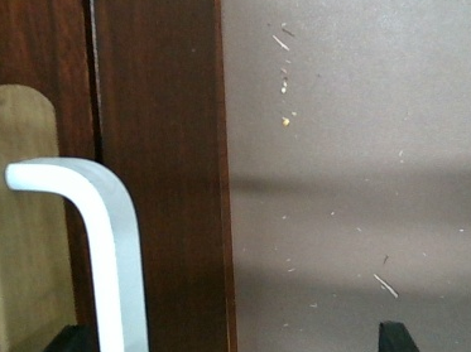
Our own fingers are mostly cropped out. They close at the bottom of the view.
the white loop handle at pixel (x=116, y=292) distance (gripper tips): 5.7 centimeters.
